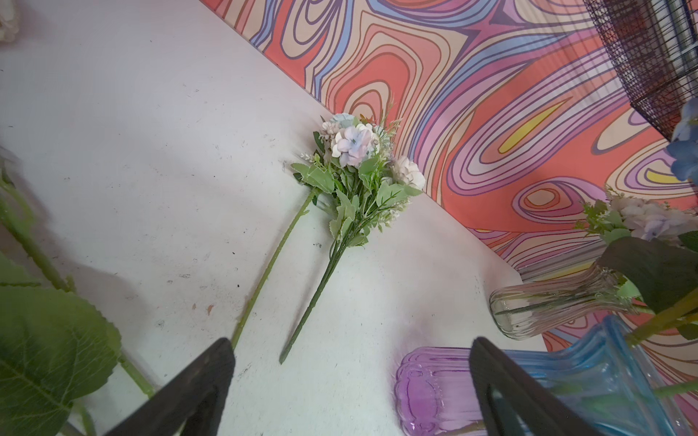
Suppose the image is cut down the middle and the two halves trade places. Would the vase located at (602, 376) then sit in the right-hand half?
no
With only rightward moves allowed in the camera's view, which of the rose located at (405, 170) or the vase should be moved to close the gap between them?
the rose
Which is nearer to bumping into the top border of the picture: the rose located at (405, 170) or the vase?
the rose
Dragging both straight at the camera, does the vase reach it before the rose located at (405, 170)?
yes
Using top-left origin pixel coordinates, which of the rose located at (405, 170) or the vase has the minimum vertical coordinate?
the rose
